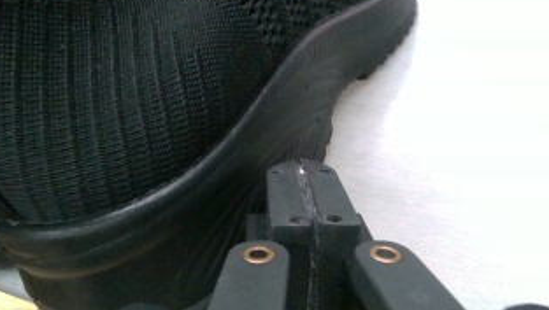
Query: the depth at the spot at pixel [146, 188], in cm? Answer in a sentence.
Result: In camera coordinates, the spot at pixel [146, 188] has a depth of 8.8 centimeters.
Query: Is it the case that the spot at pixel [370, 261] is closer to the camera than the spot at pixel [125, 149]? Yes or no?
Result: yes
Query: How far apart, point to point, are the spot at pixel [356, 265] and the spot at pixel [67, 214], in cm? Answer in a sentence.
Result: The distance of the spot at pixel [356, 265] from the spot at pixel [67, 214] is about 8.1 centimeters.
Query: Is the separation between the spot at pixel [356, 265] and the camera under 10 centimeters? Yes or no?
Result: yes
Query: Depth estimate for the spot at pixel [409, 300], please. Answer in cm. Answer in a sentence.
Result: The distance from the camera to the spot at pixel [409, 300] is 5.8 centimeters.
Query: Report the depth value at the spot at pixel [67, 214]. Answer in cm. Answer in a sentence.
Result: The range from the camera to the spot at pixel [67, 214] is 10.4 centimeters.
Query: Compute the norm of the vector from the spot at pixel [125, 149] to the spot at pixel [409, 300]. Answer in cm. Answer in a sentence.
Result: The spot at pixel [125, 149] and the spot at pixel [409, 300] sit about 8.2 centimeters from each other.
